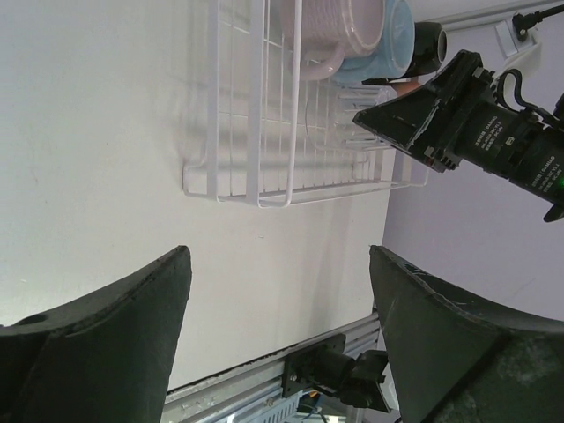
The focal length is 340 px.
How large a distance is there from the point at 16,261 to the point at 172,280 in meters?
0.204

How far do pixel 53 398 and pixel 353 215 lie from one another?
0.653 m

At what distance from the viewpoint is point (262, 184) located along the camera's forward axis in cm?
45.8

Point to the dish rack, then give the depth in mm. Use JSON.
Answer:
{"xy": [236, 132], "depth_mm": 410}

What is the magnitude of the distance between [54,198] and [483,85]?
0.376 m

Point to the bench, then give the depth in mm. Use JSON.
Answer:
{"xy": [89, 132], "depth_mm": 281}

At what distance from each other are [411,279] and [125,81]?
0.974 ft

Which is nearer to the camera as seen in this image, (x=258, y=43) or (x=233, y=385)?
(x=258, y=43)

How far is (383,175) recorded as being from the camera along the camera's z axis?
2.568 ft

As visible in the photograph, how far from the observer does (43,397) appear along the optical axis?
0.200 feet

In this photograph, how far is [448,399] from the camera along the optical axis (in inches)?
3.11

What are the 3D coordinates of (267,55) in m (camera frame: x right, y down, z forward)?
(-0.021, -0.189, 0.413)

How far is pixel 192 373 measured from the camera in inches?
15.72

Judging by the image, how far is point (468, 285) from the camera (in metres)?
0.771

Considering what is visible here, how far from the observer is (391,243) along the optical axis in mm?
880

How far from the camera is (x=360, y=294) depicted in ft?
2.516

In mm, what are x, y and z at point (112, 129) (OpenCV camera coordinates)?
(-149, -71, 295)

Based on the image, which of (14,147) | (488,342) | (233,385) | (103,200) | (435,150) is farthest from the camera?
(233,385)

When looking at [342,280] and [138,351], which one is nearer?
[138,351]
